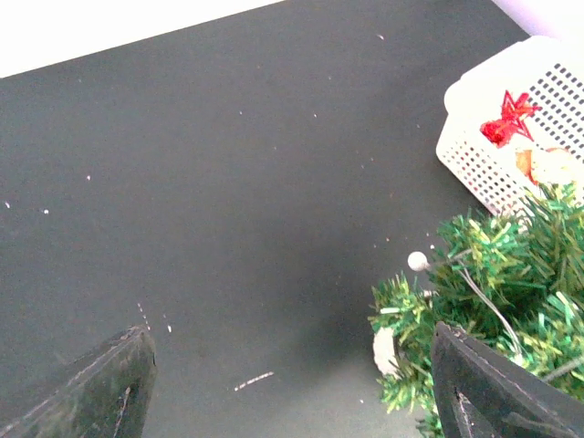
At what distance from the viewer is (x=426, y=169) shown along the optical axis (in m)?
0.515

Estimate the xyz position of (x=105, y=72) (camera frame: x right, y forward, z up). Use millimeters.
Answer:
(-258, 487, 204)

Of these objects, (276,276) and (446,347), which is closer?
(446,347)

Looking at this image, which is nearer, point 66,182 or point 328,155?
point 66,182

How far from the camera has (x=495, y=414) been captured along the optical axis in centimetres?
6.7

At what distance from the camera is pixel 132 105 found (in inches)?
18.66

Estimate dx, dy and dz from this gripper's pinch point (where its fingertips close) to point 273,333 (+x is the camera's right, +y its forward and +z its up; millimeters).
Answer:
(-22, 290, -88)

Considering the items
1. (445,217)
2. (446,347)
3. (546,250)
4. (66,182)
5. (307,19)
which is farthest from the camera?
(307,19)

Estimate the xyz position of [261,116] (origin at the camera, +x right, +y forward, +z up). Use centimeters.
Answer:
(-4.4, 50.3, 14.7)

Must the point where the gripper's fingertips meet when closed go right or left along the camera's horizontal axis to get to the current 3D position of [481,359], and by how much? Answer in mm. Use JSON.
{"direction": "right", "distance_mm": 37}

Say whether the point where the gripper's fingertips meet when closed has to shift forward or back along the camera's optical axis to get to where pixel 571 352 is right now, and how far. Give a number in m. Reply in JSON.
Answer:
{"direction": "forward", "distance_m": 0.073}

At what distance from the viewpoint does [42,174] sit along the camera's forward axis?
414mm

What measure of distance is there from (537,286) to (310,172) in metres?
0.315

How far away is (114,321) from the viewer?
0.363 m

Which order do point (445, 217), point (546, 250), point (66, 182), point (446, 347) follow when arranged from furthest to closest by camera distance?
point (445, 217) > point (66, 182) > point (546, 250) > point (446, 347)

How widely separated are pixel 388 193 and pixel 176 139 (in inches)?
11.42

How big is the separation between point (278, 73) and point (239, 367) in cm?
41.4

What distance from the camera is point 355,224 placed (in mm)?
458

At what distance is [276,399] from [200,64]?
45.7cm

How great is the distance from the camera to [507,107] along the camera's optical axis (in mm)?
552

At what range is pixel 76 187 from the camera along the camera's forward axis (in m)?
0.414

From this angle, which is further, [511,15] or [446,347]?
[511,15]

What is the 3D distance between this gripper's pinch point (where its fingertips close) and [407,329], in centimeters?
14.5

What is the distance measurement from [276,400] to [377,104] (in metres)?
0.434

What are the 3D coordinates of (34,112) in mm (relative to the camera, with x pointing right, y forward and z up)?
(-325, 444, 136)

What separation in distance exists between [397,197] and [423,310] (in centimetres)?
29.1

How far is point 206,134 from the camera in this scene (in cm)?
47.5
